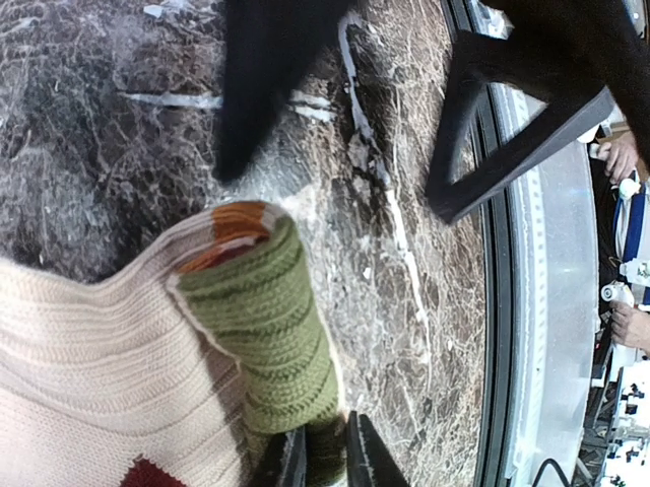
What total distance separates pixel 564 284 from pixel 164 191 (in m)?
0.378

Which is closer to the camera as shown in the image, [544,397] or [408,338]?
[408,338]

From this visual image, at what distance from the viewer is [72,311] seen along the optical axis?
6.5 cm

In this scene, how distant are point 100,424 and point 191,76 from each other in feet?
0.316

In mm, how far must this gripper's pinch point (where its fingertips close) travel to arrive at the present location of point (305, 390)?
24

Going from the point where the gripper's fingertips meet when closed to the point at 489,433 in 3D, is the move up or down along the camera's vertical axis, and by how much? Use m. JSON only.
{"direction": "down", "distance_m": 0.076}

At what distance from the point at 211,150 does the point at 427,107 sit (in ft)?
0.383

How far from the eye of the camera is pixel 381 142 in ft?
0.448

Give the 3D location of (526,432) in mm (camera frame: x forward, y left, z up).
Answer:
(236, -183, -164)

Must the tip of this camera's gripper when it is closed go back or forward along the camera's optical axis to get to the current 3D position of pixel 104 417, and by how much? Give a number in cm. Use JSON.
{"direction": "back", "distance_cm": 2.7}

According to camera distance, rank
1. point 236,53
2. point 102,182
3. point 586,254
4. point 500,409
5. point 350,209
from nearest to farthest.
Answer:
point 102,182, point 236,53, point 350,209, point 500,409, point 586,254

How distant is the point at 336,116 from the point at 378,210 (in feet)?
0.129

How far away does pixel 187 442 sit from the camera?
78mm

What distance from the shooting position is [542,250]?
252 mm

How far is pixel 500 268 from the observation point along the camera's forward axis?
19.9 centimetres

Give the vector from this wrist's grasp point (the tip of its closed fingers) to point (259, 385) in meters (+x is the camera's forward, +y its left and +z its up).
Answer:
(-0.014, 0.016, 0.020)

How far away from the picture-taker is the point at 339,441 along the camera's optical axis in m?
0.087

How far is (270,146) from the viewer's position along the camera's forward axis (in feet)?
0.344

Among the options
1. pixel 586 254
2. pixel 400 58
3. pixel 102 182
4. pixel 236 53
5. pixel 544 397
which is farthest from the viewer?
pixel 586 254

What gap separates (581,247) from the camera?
1.256 feet

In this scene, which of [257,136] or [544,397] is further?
[544,397]

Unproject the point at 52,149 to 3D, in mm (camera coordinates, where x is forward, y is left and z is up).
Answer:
(66, 64, 23)

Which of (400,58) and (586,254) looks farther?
(586,254)

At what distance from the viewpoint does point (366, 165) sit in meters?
0.130

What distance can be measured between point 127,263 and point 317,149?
0.071 m

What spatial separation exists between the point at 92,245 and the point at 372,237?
9.4 cm

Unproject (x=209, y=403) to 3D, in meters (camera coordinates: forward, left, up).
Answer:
(0.083, 0.028, -0.042)
